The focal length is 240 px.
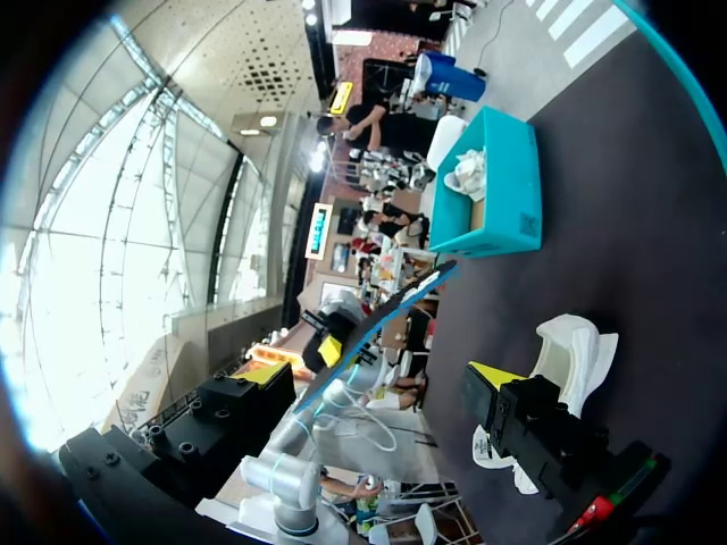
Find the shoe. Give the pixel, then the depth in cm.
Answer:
(568, 345), 20.1 cm

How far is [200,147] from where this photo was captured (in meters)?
3.63

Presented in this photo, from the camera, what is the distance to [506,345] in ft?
1.52

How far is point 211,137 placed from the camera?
3856 millimetres

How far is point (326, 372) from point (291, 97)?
729.3 cm

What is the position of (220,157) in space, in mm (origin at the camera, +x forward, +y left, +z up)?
(4385, 3914, 3018)

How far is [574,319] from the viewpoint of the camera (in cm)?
21.6

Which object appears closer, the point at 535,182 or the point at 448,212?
the point at 535,182

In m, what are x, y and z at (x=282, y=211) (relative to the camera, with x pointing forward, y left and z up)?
(6.427, 2.850, 1.985)

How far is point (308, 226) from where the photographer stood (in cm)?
716.9

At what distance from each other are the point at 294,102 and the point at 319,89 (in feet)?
2.70

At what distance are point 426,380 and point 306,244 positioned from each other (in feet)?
22.80

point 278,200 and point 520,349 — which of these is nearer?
point 520,349

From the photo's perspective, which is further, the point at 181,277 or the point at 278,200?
the point at 278,200

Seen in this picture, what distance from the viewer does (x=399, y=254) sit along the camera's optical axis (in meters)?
2.77

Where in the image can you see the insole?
(392,312)

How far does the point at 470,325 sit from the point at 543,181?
0.45 m

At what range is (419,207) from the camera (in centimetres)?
510.9

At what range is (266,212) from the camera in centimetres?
627.7
